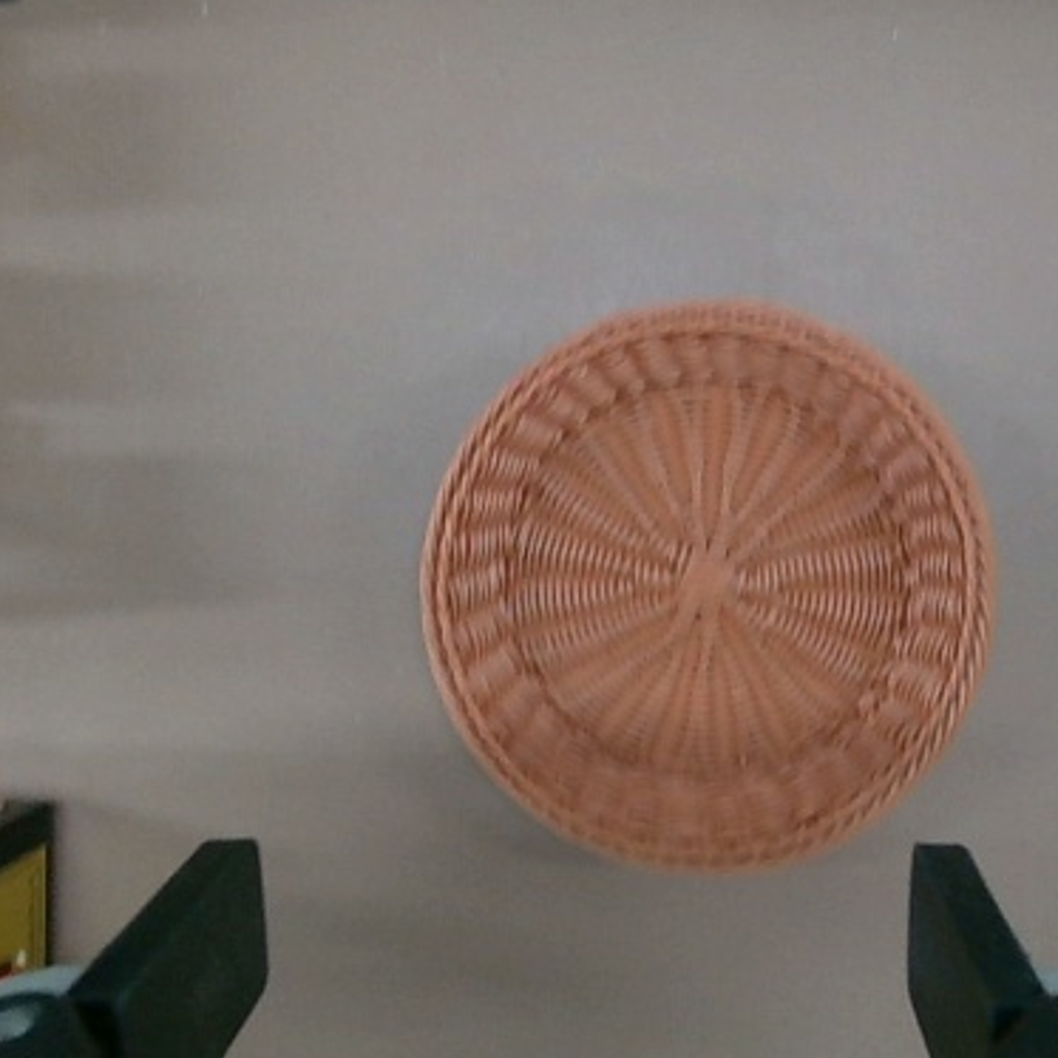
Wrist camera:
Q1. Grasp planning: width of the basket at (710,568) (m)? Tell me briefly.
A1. I'd estimate 0.291 meters.

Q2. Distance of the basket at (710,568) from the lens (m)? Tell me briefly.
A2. Looks like 0.603 meters.

